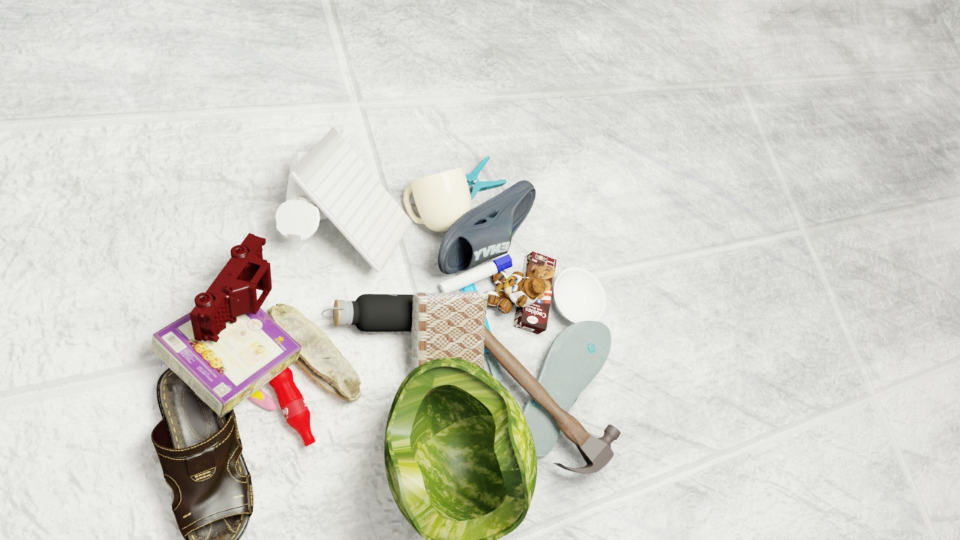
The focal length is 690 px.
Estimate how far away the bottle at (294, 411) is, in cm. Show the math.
Opposite edges: (278, 374), (310, 444)
Actual span across the view: about 11.5 cm
Span in pixels = sqrt((310 - 278)^2 + (444 - 374)^2) = 77 px
Distance = focal length * actual span / span in pixels = 690 * 11.5 / 77 = 103.1 cm
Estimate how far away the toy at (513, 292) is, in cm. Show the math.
Opposite edges: (487, 292), (545, 292)
Actual span across the view: about 10.0 cm
Span in pixels = 545 - 487 = 58 px
Distance = focal length * actual span / span in pixels = 690 * 10.0 / 58 = 119.0 cm
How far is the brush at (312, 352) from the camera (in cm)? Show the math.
Opposite edges: (276, 304), (355, 400)
Actual span across the view: about 19.1 cm
Span in pixels = sqrt((355 - 276)^2 + (400 - 304)^2) = 124 px
Distance = focal length * actual span / span in pixels = 690 * 19.1 / 124 = 106.3 cm
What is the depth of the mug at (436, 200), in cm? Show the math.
Opposite edges: (402, 200), (471, 200)
Actual span across the view: about 12.1 cm
Span in pixels = 471 - 402 = 69 px
Distance = focal length * actual span / span in pixels = 690 * 12.1 / 69 = 121.0 cm
